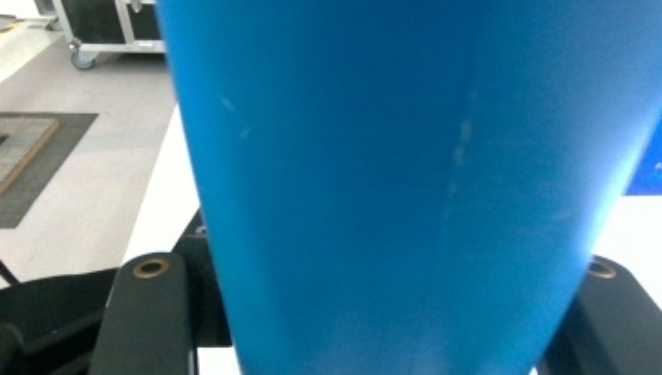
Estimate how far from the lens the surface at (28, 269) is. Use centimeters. 98.4 cm
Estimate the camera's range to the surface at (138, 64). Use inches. 74.3 in
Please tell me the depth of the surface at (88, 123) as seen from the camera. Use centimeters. 148.8 cm
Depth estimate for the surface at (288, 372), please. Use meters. 0.066 m
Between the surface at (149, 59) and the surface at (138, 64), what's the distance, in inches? 3.0 in
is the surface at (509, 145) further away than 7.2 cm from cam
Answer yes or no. no
